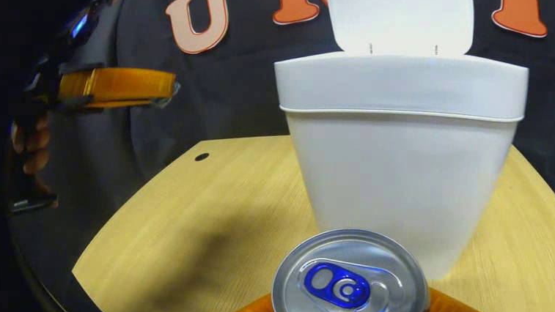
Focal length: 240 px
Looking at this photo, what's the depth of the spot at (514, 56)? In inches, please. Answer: 11.3 inches
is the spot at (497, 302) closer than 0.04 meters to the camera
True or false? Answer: False
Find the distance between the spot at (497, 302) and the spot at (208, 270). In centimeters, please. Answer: 34.2 centimeters
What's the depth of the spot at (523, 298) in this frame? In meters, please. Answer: 0.090 meters
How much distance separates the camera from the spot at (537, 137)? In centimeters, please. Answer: 33.5 centimeters
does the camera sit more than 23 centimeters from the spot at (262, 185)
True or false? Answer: True
